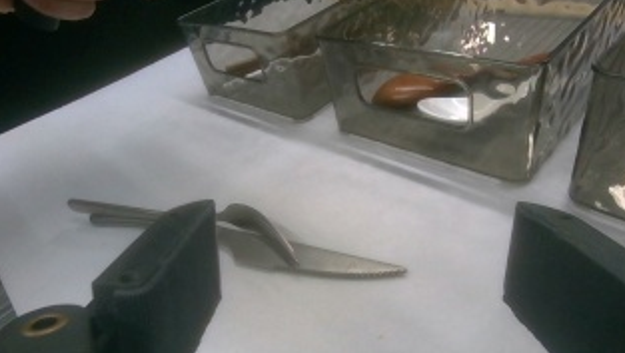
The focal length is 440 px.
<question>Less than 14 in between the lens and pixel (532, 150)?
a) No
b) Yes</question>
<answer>b</answer>
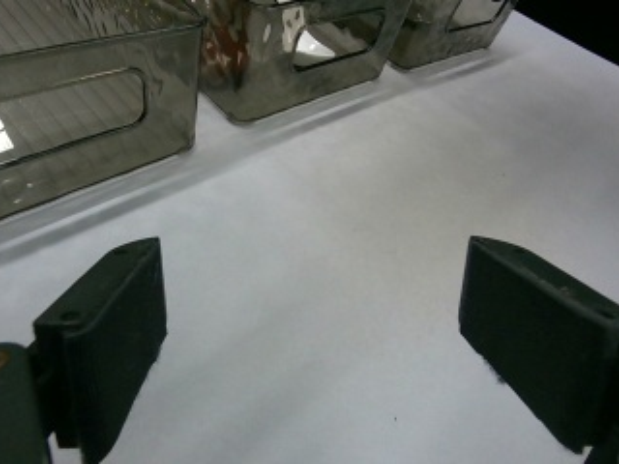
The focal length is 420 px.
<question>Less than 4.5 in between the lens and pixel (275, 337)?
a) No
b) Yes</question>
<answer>a</answer>
